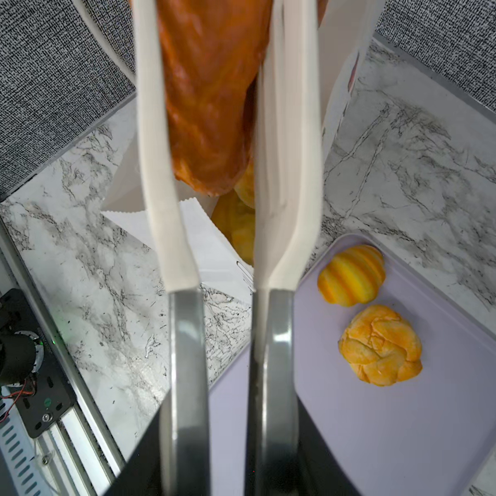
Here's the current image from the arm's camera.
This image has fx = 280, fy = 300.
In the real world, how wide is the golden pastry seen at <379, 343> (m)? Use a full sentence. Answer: The real-world width of the golden pastry seen at <379, 343> is close to 0.080 meters.
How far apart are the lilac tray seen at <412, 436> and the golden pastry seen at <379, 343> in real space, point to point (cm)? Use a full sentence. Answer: Measured point to point, the lilac tray seen at <412, 436> and the golden pastry seen at <379, 343> are 11.1 centimeters apart.
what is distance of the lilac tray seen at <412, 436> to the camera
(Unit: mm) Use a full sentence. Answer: The distance between the lens and the lilac tray seen at <412, 436> is 324 millimeters.
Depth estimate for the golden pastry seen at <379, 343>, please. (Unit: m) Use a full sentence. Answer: The estimated depth of the golden pastry seen at <379, 343> from the camera is 0.321 meters.
